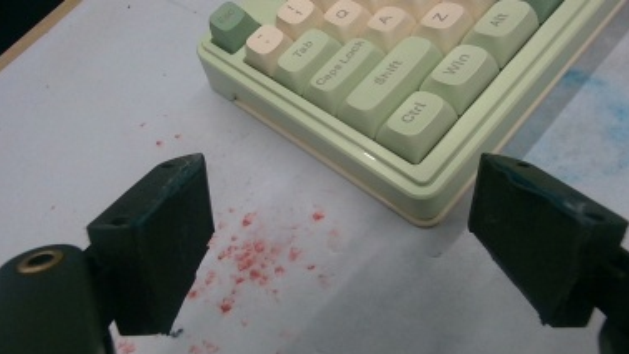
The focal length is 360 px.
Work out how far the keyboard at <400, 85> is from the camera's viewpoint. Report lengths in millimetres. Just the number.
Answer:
124
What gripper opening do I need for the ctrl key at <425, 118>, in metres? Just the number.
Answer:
0.022
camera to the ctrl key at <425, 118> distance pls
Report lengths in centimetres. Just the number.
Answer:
11.5
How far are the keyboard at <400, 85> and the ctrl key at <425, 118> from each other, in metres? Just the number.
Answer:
0.017
